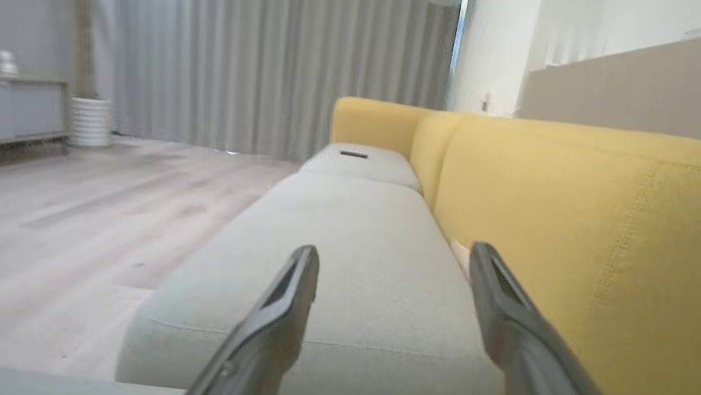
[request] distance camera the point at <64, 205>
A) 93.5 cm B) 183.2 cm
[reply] B
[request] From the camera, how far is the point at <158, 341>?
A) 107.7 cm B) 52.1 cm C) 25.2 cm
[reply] B
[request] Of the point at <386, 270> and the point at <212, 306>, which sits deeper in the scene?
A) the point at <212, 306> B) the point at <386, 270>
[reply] B
